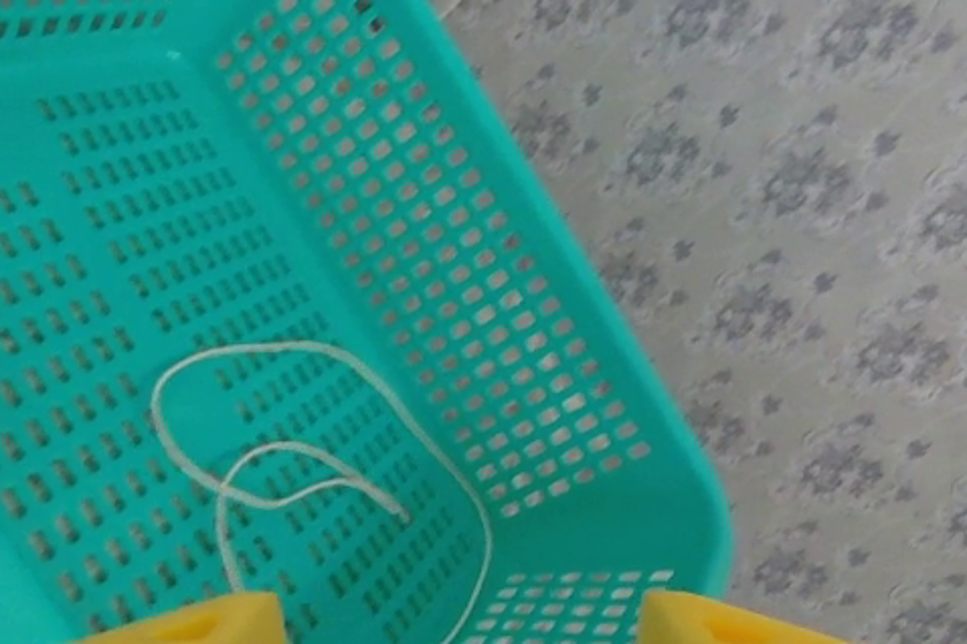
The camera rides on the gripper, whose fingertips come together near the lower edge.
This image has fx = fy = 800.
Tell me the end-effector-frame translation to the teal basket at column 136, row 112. left 5.3 inches, then up 0.6 inches, then forward 10.5 inches
